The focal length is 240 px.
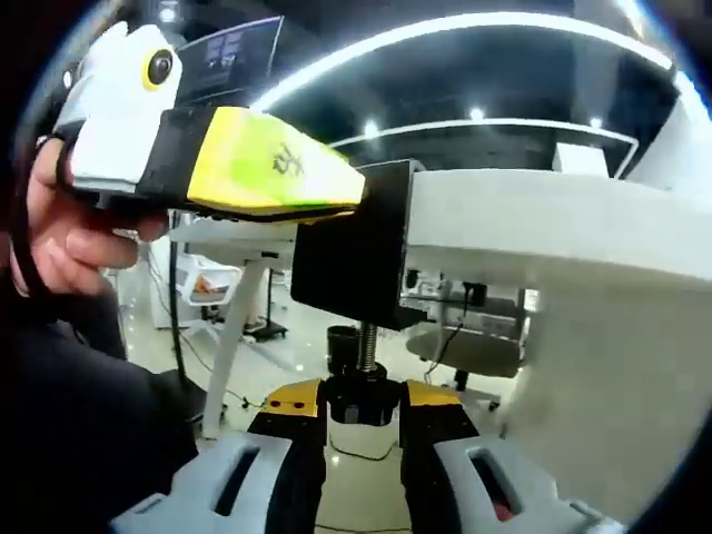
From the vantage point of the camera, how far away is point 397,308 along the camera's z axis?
69mm

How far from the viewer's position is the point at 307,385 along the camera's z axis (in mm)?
91

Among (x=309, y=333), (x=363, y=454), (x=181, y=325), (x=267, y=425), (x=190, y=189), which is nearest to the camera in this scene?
(x=190, y=189)

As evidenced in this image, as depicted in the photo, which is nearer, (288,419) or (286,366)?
(288,419)

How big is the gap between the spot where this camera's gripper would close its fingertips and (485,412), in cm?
129.8

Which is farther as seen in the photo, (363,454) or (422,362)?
(422,362)

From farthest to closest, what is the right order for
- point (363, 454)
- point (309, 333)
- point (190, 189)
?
1. point (309, 333)
2. point (363, 454)
3. point (190, 189)

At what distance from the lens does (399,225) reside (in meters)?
0.07

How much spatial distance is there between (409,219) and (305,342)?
6.730 ft

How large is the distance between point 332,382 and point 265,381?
4.447 feet

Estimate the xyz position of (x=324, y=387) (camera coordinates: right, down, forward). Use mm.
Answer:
(-19, 54, 93)

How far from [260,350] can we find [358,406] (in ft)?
5.82

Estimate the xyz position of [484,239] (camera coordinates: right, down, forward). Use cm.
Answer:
(3.1, -0.7, 5.6)

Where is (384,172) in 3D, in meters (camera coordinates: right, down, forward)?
(0.005, -0.030, 0.070)

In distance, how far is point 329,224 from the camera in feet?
0.27

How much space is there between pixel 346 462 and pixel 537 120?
3.85 metres

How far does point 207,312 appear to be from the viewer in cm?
142.9

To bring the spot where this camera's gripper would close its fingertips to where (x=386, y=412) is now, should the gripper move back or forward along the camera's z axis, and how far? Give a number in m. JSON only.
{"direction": "back", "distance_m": 0.043}

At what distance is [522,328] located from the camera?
1013mm

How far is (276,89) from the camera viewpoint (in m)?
2.06

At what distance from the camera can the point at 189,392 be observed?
0.69 meters

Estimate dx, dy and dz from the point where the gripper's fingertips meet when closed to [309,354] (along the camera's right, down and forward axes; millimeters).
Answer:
(-453, 624, 1551)

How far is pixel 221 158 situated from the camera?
0.143 feet

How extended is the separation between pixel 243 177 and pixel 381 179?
42mm

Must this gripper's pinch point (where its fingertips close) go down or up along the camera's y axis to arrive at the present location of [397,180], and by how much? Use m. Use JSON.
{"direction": "up", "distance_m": 0.082}

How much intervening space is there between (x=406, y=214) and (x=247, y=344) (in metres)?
1.93
